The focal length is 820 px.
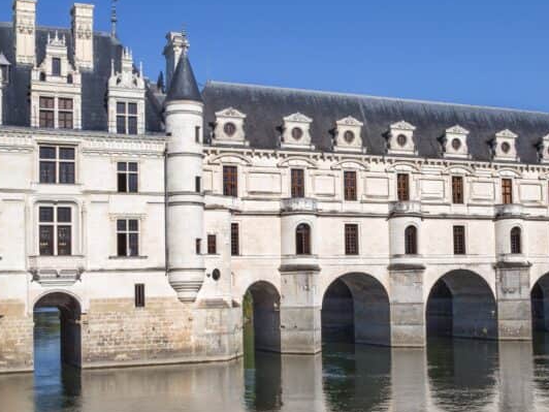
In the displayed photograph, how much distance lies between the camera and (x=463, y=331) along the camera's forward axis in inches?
1849

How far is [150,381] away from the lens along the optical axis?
30.8 m

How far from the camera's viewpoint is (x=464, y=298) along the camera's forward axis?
4685 cm

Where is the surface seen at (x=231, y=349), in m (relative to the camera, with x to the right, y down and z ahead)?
(-1.89, 6.39, 36.62)

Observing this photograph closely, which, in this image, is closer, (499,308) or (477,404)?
(477,404)

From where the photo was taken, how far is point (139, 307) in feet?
115

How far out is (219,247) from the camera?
37.8 metres

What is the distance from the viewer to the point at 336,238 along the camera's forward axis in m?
41.1

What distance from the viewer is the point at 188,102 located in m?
35.9

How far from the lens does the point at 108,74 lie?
36.9 metres

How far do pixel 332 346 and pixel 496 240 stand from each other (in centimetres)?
1079

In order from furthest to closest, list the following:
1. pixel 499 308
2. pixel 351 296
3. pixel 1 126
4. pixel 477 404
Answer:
pixel 351 296, pixel 499 308, pixel 1 126, pixel 477 404

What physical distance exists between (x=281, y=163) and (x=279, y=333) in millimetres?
8235

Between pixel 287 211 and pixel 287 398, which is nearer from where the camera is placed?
pixel 287 398

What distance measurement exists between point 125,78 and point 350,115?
13248 millimetres

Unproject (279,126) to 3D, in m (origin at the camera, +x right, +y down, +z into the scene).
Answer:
(0.26, -3.93, 41.23)

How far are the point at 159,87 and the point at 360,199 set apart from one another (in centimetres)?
1175

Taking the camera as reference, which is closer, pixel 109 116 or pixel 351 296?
pixel 109 116

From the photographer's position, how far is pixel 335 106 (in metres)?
44.2

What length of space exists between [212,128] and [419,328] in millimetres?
14373

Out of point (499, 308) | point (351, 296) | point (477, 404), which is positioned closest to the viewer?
point (477, 404)

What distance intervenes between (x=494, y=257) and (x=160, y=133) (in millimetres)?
19647

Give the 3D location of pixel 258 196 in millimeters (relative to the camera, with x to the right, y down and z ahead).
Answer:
(-740, -433, 39726)
